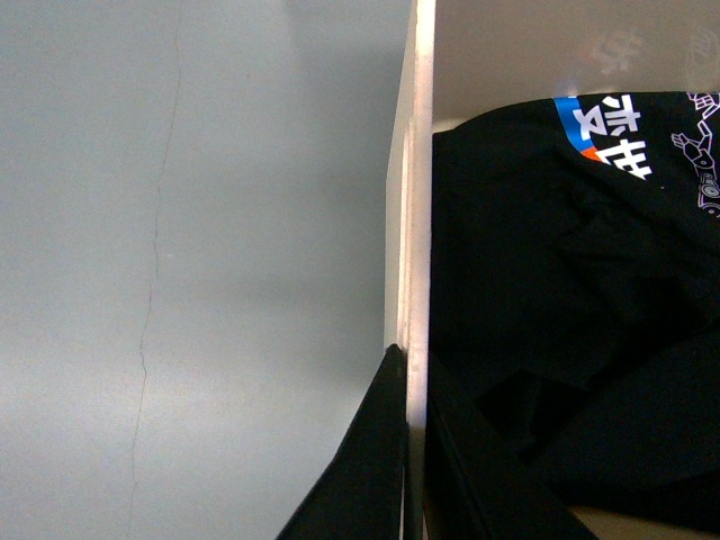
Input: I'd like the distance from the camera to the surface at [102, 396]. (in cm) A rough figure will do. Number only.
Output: 33
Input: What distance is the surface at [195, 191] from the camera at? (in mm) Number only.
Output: 357
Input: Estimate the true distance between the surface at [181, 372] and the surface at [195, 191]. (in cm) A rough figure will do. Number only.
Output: 14
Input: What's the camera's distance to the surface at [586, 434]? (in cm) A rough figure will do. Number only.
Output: 26
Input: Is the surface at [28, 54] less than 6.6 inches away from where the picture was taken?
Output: No.
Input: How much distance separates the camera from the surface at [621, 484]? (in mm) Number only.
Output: 256
